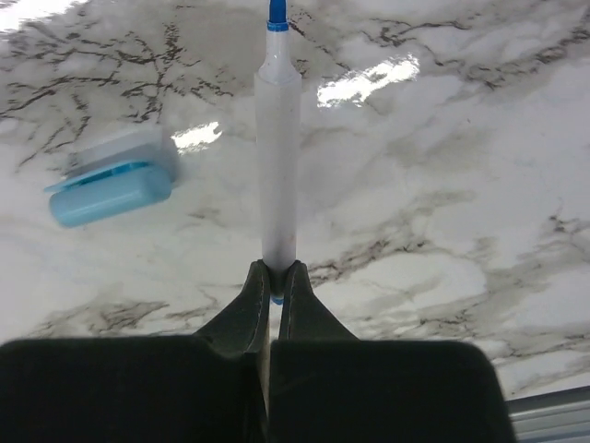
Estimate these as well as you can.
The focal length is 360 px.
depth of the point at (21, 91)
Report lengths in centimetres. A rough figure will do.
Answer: Estimated at 13 cm.
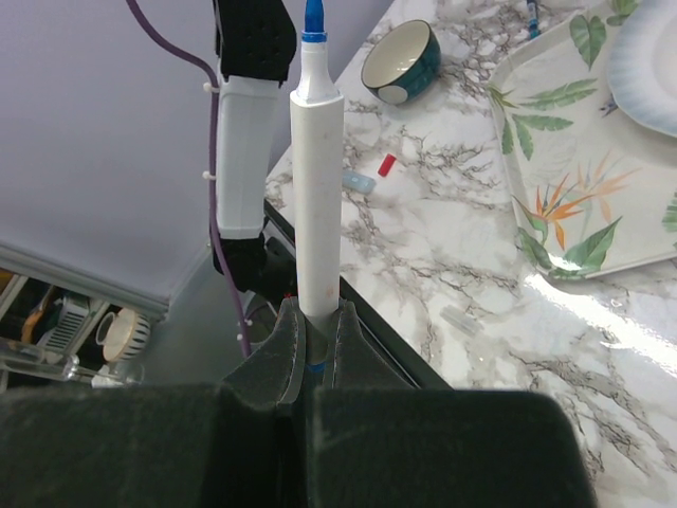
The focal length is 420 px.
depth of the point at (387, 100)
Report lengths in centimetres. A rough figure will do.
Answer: Estimated at 59 cm.
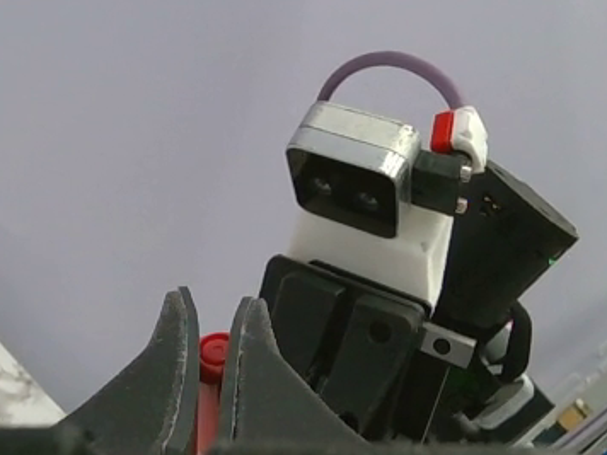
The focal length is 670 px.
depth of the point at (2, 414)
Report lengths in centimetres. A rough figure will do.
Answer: Estimated at 68 cm.
